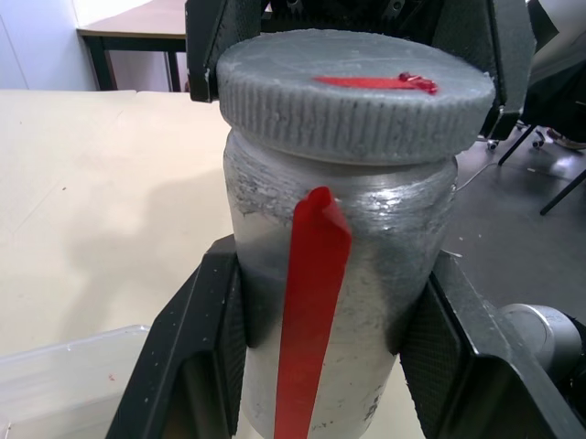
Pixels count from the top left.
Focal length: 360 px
Pixel [519, 311] vs pixel [253, 154]: is the first one nearer the camera? (yes/no)
Answer: no
In terms of distance to the camera, which is greater: the jar at [339, 302] or pixel [18, 252]?
Answer: pixel [18, 252]
Figure out whether pixel [368, 64] or pixel [91, 62] is nearer the camera.
Answer: pixel [368, 64]
i need the depth for pixel [556, 359]
Answer: 338 millimetres
I'd like the distance from the camera to pixel [363, 386].
Answer: 82 millimetres
Can you estimate how far pixel [556, 359] is from the jar at [339, 302]?
Answer: 385 millimetres
